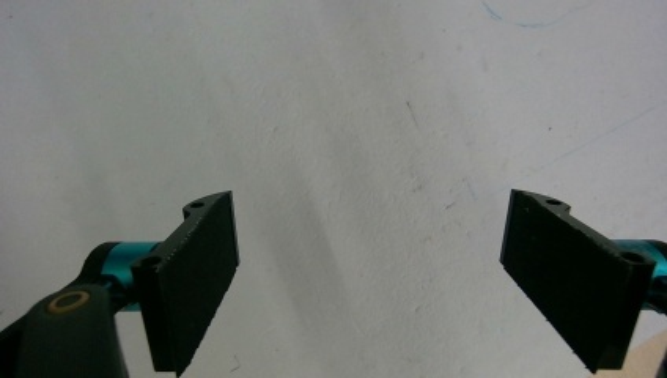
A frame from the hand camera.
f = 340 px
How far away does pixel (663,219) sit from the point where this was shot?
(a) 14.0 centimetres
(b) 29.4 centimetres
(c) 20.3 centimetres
(c)
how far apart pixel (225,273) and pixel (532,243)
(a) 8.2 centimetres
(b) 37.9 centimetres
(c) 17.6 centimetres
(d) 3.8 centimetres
(a)
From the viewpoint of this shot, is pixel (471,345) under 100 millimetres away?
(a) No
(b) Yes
(a)
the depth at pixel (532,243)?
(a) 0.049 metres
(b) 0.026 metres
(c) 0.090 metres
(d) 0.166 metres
(c)
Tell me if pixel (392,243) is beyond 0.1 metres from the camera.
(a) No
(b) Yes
(b)
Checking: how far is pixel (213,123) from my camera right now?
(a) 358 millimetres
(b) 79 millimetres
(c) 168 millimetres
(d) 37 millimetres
(c)
